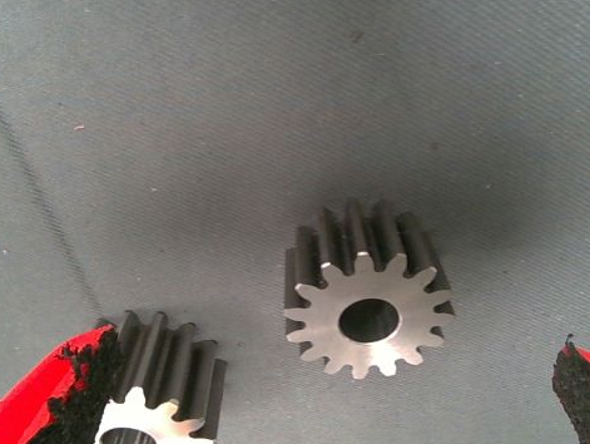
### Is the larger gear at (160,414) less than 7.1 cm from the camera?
No

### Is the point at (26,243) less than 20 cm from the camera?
Yes

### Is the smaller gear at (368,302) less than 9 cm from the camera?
No

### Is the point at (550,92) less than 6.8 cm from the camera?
No

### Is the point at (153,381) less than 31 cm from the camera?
Yes

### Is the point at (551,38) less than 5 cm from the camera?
No

